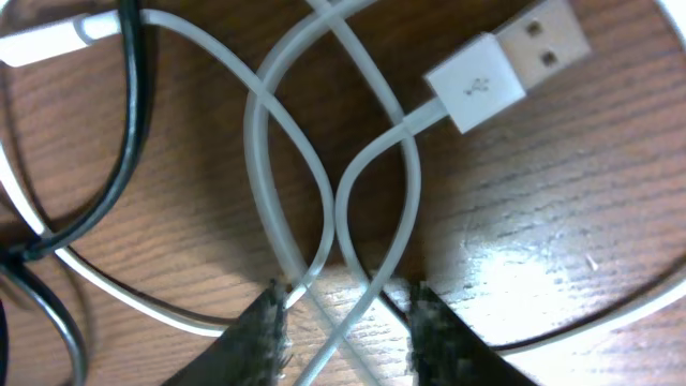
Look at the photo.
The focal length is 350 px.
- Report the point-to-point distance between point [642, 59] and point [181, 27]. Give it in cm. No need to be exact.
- 9 cm
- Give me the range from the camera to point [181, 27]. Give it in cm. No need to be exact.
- 8 cm
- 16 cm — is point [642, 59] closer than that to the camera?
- yes
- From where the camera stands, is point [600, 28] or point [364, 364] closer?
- point [600, 28]
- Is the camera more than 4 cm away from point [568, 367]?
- yes
